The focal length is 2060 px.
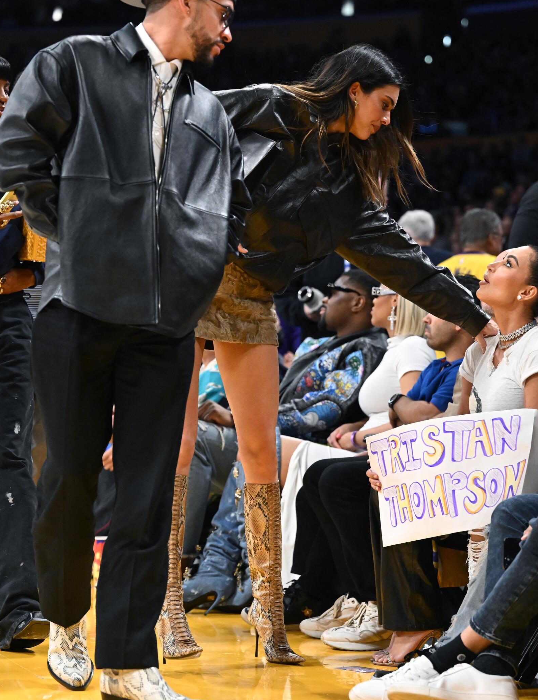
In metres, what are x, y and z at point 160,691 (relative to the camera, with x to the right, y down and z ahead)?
(-0.26, 0.81, 4.86)

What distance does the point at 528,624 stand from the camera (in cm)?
513

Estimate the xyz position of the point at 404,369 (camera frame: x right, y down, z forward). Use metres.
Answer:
(0.56, 0.08, 8.56)

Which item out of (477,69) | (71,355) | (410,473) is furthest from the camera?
(477,69)

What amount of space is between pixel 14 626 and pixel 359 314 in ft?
12.7

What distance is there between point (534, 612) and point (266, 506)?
5.26ft

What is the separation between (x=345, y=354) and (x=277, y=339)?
312 centimetres

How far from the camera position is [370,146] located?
6.65 meters

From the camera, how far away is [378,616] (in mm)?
6720

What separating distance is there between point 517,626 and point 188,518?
4.61 metres

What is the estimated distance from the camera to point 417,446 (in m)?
6.17

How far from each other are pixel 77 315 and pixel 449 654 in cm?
128

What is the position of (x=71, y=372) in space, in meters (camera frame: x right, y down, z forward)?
(-0.46, 0.05, 4.76)

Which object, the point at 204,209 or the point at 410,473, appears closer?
the point at 204,209

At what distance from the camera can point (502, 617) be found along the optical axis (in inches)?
200

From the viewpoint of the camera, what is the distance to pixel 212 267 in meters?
4.81

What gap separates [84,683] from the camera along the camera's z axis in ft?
17.8

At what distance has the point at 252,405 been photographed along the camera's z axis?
6.46 metres

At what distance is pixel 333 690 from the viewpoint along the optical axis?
227 inches

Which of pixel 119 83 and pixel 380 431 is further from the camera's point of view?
pixel 380 431

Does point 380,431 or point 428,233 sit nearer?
point 380,431

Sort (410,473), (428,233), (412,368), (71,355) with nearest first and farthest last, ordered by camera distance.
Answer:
(71,355), (410,473), (412,368), (428,233)

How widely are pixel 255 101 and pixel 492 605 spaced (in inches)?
71.6
